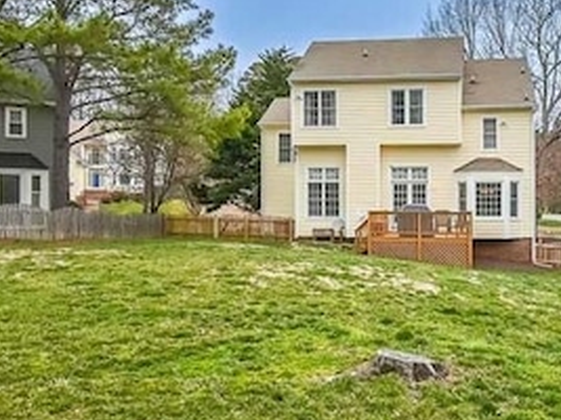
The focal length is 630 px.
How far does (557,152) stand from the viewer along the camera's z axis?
32.6 meters

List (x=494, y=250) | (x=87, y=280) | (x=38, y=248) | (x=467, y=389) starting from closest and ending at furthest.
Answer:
(x=467, y=389) → (x=87, y=280) → (x=38, y=248) → (x=494, y=250)

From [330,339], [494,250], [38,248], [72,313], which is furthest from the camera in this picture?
[494,250]

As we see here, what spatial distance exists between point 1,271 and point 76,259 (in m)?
1.81

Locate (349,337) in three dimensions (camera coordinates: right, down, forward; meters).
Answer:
(0.80, 1.42, 6.93)

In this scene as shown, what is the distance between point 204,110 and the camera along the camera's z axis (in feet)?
65.6

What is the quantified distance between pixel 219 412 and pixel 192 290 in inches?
176

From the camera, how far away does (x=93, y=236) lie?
805 inches

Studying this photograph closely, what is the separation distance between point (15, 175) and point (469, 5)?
2451cm

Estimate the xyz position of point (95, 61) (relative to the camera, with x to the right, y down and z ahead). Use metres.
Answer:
(-5.02, -4.18, 19.29)

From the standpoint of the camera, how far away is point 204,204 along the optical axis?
32.5 meters

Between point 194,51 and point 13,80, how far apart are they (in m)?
5.64

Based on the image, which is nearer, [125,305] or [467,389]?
[467,389]

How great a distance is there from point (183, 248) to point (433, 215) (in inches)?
279

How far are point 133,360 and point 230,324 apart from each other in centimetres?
148

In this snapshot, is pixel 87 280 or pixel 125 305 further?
pixel 87 280

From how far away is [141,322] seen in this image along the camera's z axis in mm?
7570

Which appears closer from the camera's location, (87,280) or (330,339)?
(330,339)

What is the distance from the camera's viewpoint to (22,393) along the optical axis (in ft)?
17.9

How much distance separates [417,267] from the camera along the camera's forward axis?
44.5 feet

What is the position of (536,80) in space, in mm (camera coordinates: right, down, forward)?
(13892, -7026, 32190)

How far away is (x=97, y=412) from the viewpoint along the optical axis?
4.99 meters

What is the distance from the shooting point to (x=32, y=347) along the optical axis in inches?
263
